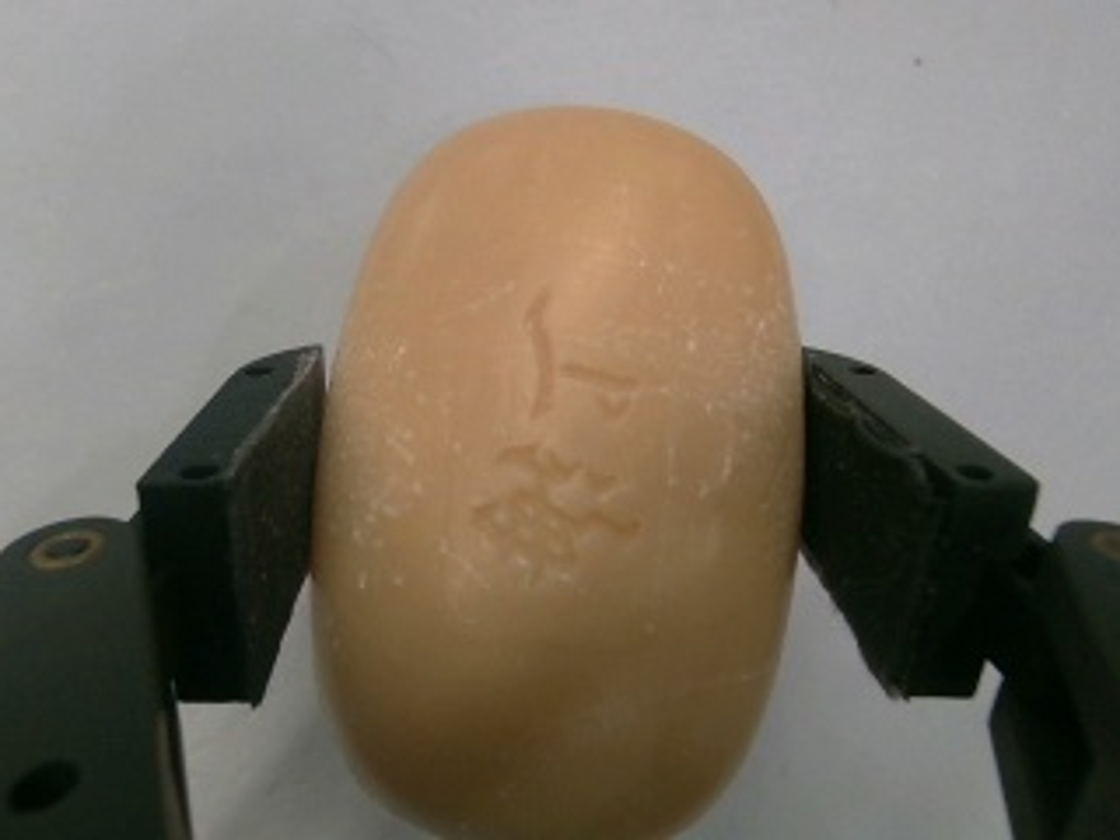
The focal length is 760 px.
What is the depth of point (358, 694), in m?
0.08
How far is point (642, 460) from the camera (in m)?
0.08
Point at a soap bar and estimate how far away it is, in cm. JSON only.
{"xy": [561, 446], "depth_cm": 8.0}
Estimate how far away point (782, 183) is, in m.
0.15
